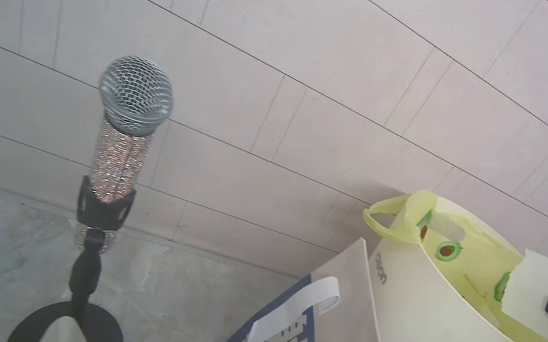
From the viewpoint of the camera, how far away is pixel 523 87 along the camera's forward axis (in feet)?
1.712

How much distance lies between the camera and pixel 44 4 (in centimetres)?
49.8

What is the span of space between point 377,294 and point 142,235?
39.2cm

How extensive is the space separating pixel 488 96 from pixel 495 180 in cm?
16.2

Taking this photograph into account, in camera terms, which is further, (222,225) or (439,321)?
(222,225)

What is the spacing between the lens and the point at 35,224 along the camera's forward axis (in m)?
0.554

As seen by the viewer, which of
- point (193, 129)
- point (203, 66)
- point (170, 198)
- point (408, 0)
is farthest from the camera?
point (170, 198)

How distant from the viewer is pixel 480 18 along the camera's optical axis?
0.477m

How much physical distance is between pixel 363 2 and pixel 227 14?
180 mm

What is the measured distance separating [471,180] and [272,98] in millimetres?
383

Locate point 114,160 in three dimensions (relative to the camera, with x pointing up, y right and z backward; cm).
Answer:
(0.6, -12.7, -32.0)

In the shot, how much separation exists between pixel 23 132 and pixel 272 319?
44.3cm

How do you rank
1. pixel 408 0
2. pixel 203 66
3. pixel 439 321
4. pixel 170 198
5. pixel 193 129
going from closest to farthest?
pixel 439 321 → pixel 408 0 → pixel 203 66 → pixel 193 129 → pixel 170 198

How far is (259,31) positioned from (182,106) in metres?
0.152

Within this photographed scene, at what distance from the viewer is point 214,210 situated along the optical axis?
64.5 cm

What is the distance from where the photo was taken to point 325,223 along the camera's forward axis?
65.9 centimetres

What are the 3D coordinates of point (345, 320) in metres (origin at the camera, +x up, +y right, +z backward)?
(-0.134, 0.068, -0.323)

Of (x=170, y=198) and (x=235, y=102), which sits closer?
(x=235, y=102)

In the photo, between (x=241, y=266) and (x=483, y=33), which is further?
(x=241, y=266)

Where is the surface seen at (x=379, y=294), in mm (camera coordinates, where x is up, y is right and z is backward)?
(-142, 130, -412)

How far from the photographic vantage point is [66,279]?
50.5 cm

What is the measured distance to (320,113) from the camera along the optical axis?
0.556 m

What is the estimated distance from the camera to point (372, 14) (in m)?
0.487
